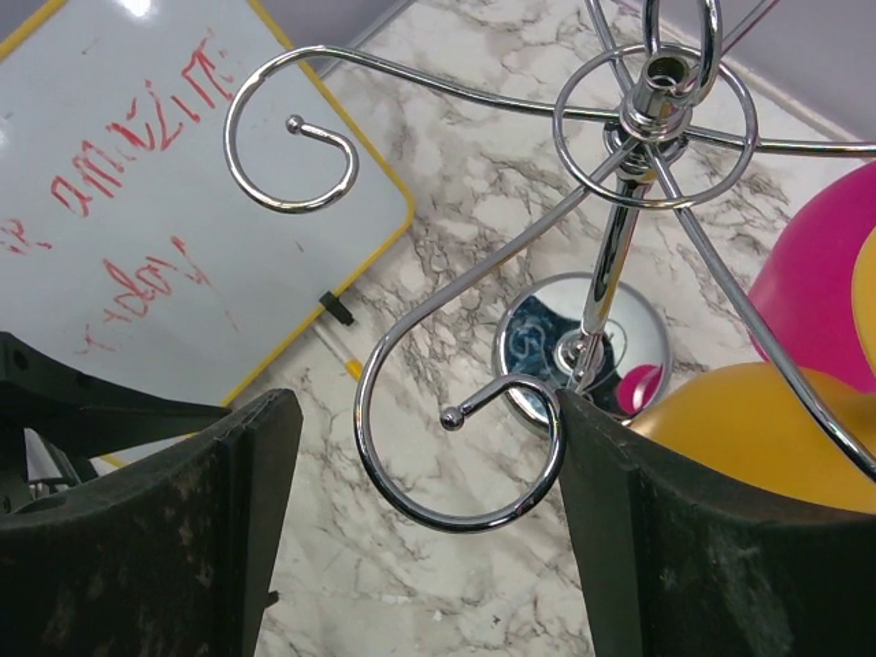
**Question:** For alignment with the marker at (342, 352), is a left correction of the hand required?
**Answer:** Yep.

**Question:** The marker at (342, 352) — how far ahead of the fingertips along the approach axis?
**Answer:** About 22.2 centimetres along the axis.

